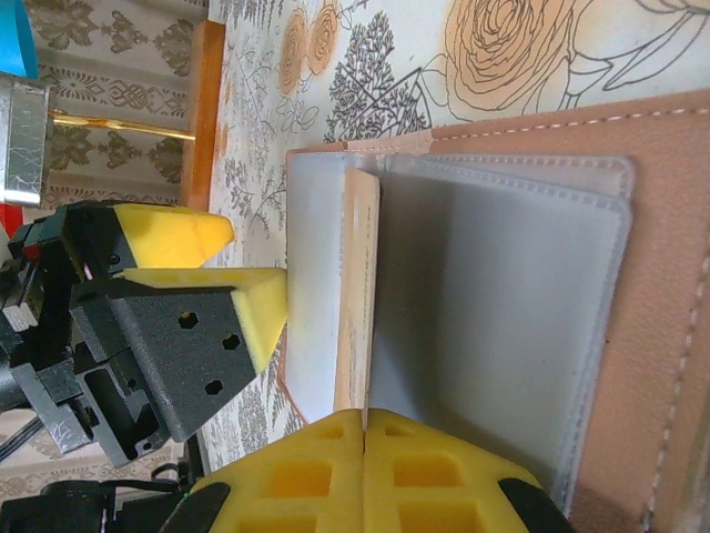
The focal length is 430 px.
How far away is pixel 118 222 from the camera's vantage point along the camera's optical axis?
0.23m

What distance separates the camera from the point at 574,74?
0.234 feet

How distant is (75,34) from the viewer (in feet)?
1.67

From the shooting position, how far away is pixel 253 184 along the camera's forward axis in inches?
10.57

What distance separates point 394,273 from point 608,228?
5.9 cm

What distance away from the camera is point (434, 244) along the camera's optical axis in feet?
0.32

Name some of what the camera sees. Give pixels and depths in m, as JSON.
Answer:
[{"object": "holder", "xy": [666, 334], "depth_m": 0.054}]

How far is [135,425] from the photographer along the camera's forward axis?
0.488ft

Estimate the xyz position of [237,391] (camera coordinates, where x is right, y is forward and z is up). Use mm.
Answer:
(-43, 154, -45)

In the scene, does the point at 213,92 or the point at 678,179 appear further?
the point at 213,92

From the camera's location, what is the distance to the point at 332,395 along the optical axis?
145mm

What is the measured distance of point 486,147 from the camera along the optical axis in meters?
0.08

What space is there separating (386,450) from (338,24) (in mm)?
149

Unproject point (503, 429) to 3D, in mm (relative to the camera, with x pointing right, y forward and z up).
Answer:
(26, 77, -29)

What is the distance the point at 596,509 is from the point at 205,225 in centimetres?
23.4

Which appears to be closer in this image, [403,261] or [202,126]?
[403,261]

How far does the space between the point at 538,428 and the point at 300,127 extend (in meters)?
0.16

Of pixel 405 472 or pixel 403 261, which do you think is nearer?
pixel 405 472
